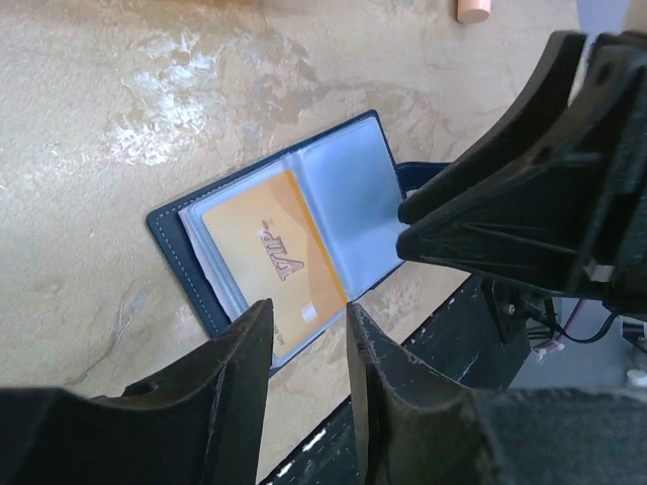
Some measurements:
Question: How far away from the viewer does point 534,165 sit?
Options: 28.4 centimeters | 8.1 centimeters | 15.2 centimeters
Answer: 15.2 centimeters

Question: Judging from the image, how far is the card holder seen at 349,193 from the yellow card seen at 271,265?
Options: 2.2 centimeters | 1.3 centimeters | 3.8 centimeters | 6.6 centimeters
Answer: 6.6 centimeters

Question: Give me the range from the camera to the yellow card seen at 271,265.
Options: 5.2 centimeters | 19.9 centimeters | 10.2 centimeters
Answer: 19.9 centimeters

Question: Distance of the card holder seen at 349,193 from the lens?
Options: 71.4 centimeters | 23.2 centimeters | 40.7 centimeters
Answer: 23.2 centimeters

